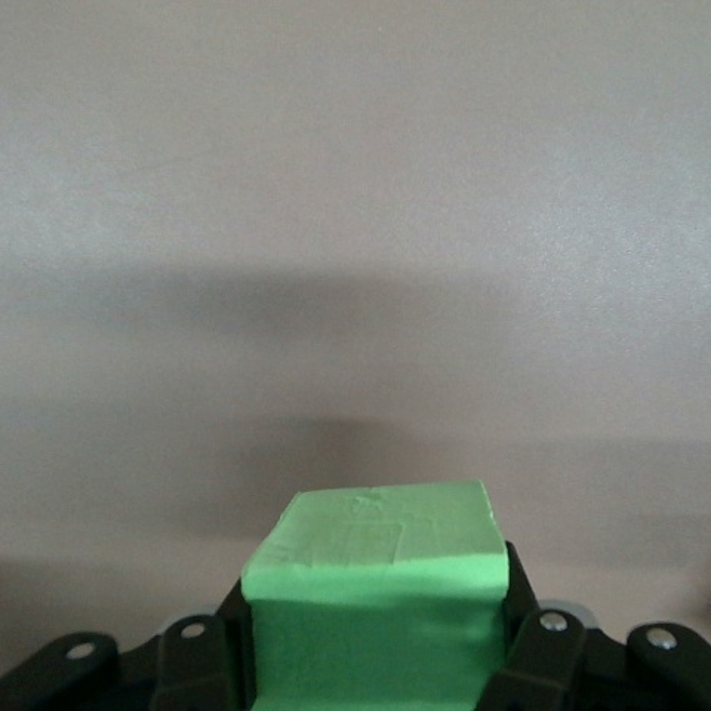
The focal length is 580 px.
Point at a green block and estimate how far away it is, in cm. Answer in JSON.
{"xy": [374, 588], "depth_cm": 11.7}
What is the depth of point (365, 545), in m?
0.127
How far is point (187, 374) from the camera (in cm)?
28.4
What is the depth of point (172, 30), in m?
0.259
